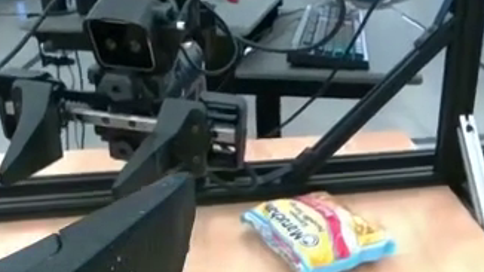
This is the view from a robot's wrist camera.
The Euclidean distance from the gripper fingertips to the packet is 40 centimeters.
